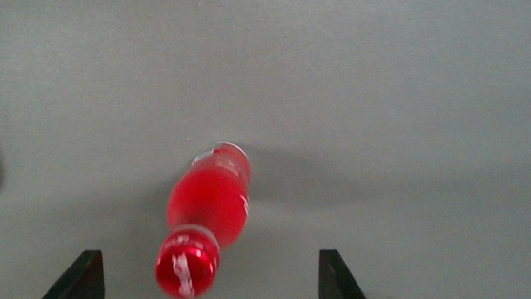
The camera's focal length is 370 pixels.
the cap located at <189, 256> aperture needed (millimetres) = 23
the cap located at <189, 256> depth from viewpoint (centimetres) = 14.0
